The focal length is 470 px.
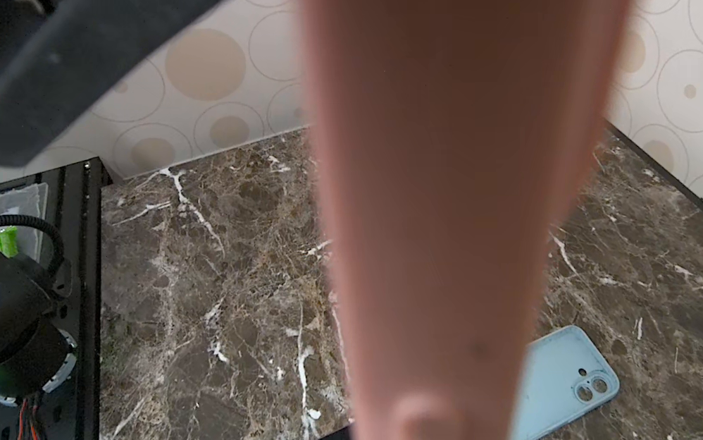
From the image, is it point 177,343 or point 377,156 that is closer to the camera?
point 377,156

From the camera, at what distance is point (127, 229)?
646 mm

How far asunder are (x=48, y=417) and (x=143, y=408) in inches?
3.09

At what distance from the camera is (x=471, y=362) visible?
4.4cm

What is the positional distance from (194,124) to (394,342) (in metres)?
0.76

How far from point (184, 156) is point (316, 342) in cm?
40.9

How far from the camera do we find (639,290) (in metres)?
0.49

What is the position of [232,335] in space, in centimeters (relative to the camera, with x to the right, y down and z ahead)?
(-11.7, 11.1, 52.8)

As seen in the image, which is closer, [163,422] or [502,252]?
[502,252]

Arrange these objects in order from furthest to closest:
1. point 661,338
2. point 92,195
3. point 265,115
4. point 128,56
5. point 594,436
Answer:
point 265,115
point 92,195
point 661,338
point 594,436
point 128,56

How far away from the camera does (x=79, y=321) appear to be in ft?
1.83

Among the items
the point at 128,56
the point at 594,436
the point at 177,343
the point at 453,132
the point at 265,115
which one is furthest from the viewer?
the point at 265,115

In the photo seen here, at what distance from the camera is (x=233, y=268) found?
1.918ft

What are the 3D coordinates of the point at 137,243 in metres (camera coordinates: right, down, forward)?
(-0.251, 0.024, 0.630)

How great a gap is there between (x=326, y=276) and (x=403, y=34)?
53.6 centimetres

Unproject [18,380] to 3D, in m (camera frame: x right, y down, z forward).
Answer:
(-0.282, 0.127, 0.476)

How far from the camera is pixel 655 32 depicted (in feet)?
1.91

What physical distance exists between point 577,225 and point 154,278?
50.7cm

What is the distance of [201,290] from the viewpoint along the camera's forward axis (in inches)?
22.48

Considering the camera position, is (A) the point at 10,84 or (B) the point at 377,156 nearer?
(B) the point at 377,156

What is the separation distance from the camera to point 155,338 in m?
0.54

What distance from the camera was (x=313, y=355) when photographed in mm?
501

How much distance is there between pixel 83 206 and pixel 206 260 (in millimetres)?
201
